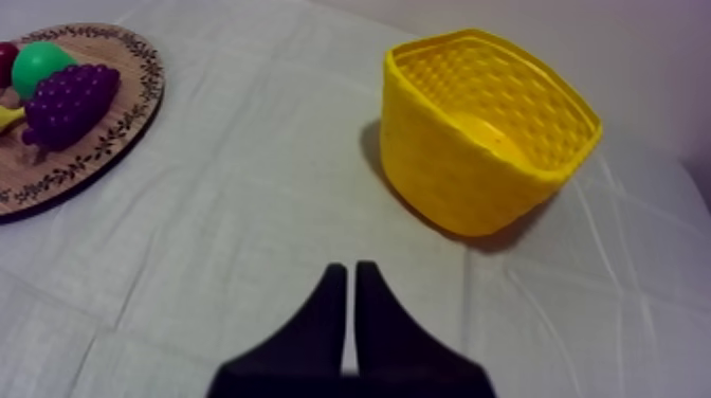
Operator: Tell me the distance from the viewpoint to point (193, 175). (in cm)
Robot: 31.1 cm.
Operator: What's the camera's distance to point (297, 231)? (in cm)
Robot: 30.7 cm.
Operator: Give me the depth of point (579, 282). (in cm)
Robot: 35.4 cm.
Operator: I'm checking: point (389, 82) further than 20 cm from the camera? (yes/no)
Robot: Yes.
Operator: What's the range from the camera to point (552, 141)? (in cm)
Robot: 40.8 cm.
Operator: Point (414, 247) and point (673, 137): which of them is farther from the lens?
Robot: Point (673, 137).
